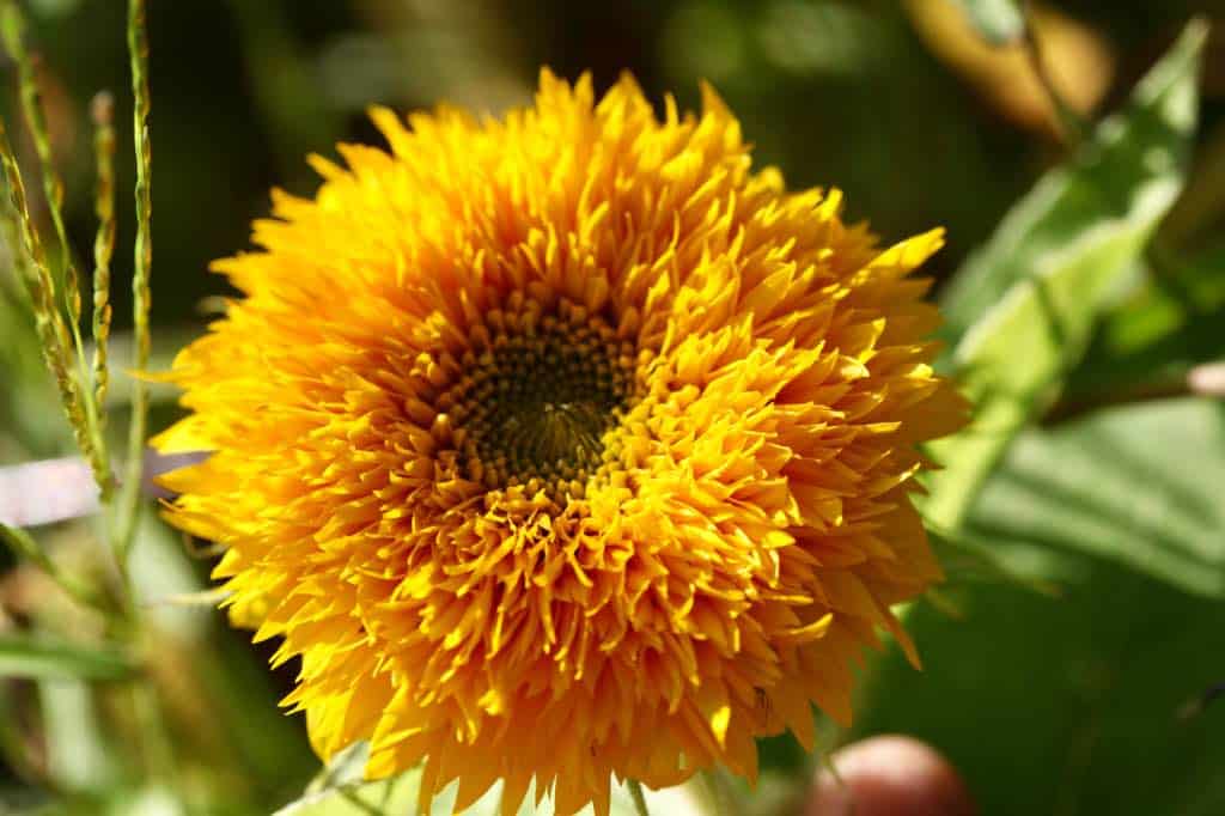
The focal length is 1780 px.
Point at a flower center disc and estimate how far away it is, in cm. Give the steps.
Pixel: (541, 397)
Opposite edges: (489, 486), (590, 316)
Span in pixels = √((590 − 489)² + (486 − 316)²) = 198 px
Actual span ≈ 2.7 cm
Depth = focal length × actual span / span in pixels = 1780 × 2.7 / 198 = 24.3 cm
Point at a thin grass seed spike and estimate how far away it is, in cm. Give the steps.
Pixel: (102, 242)
Opposite edges: (99, 432), (104, 92)
Span in pixels = √((104 − 99)² + (432 − 92)²) = 340 px
Actual span ≈ 4.2 cm
Depth = focal length × actual span / span in pixels = 1780 × 4.2 / 340 = 22.0 cm
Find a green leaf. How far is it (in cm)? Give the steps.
Pixel: (1061, 268)
Opposite edges: (928, 515), (1205, 26)
Span in pixels = √((1205 − 928)² + (515 − 26)²) = 562 px
Actual span ≈ 8.5 cm
Depth = focal length × actual span / span in pixels = 1780 × 8.5 / 562 = 26.9 cm
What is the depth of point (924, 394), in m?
0.218
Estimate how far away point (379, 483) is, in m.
0.224
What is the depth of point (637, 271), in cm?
23.2
